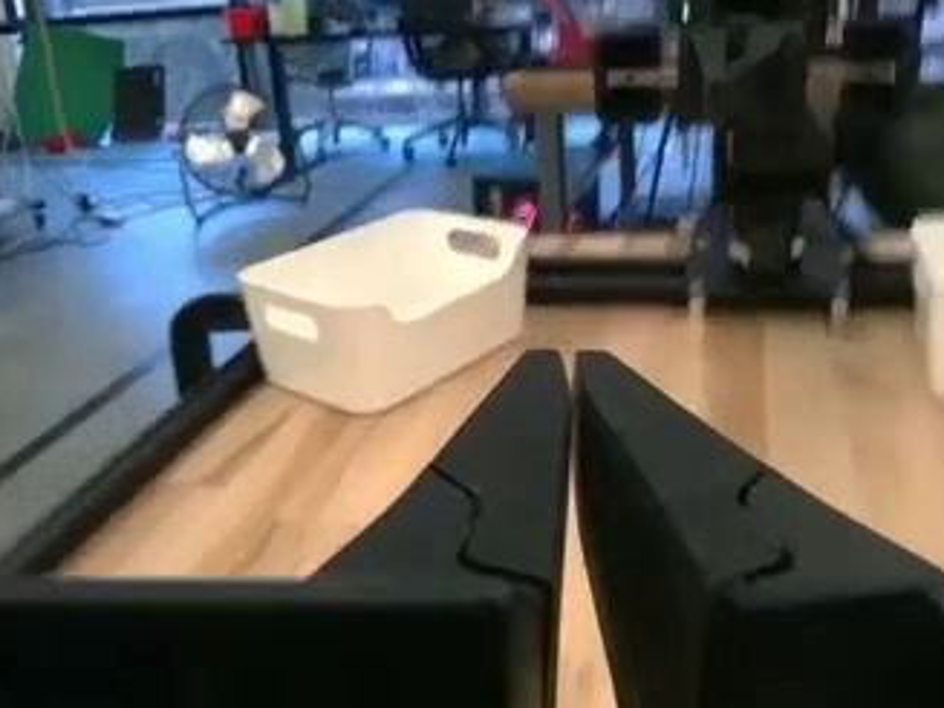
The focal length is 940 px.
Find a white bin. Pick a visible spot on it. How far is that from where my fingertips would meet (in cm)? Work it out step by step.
Where the fingertips would meet: pixel (572, 389), depth ≈ 11.0 cm
White bin: pixel (368, 330), depth ≈ 60.7 cm
Ahead = object depth - fingertip depth = 60.7 - 11.0 = 49.7 cm
Right of the fingertips ≈ -8.6 cm
Down from the fingertips ≈ 4.9 cm
Straight-line distance = √(ahead² + right² + down²) = √(49.7² + (-8.6)² + 4.9²) = 50.7 cm
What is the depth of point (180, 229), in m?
4.253
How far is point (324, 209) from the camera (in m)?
4.406
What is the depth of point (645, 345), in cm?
70.0
